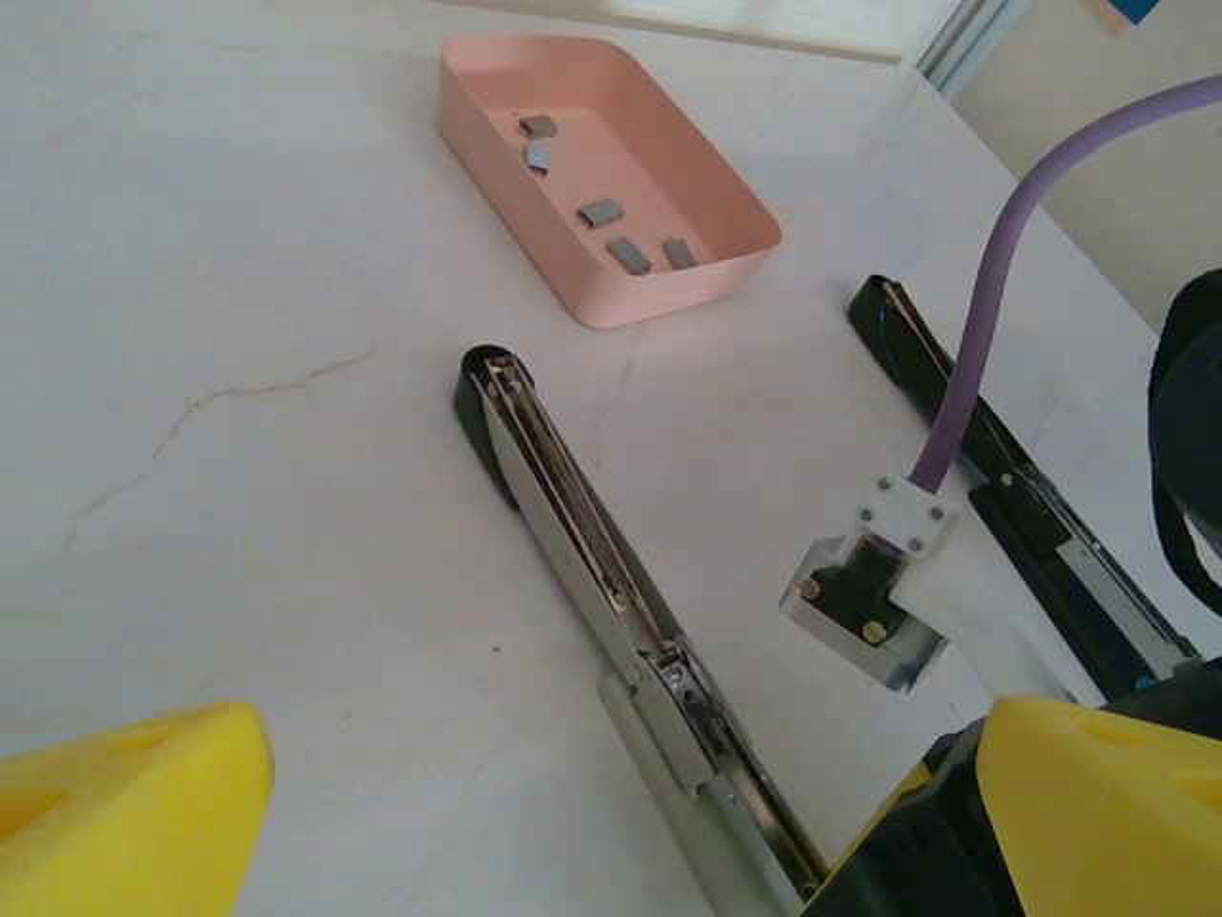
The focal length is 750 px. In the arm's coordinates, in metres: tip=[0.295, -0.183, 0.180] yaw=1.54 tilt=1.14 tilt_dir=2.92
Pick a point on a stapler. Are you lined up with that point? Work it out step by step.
Stapler: at (575, 554)
Going straight down, the gripper lands at: (411, 900)
Offset right in the image ≈ 0.038 m
Offset up in the image ≈ 0.109 m
Image right, in the arm's axes = (cos(yaw), sin(yaw)) = (cos(1.54), sin(1.54)) = (0.031, 1.000)
Image up, in the arm's axes = (-sin(yaw), cos(yaw)) = (-1.000, 0.031)
Move = offset right × image right + offset up × image up = 0.038 × (0.031, 1.000) + 0.109 × (-1.000, 0.031) = (-0.108, 0.041) m
Target = tip + move = (0.295, -0.183) + (-0.108, 0.041) = (0.187, -0.142) m
Distance to move = √((-0.108)² + 0.041²) = 0.116 m
Lined up (within 0.02 m)? 0.116 ≥ 0.02, so no
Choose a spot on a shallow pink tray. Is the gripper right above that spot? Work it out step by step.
Shallow pink tray: at (673, 287)
Going straight down, the gripper lands at: (411, 900)
Offset right in the image ≈ 0.080 m
Offset up in the image ≈ 0.264 m
Image right, in the arm's axes = (cos(yaw), sin(yaw)) = (cos(1.54), sin(1.54)) = (0.031, 1.000)
Image up, in the arm's axes = (-sin(yaw), cos(yaw)) = (-1.000, 0.031)
Move = offset right × image right + offset up × image up = 0.080 × (0.031, 1.000) + 0.264 × (-1.000, 0.031) = (-0.262, 0.088) m
Target = tip + move = (0.295, -0.183) + (-0.262, 0.088) = (0.033, -0.095) m
Distance to move = √((-0.262)² + 0.088²) = 0.276 m
Lined up (within 0.02 m)? 0.276 ≥ 0.02, so no
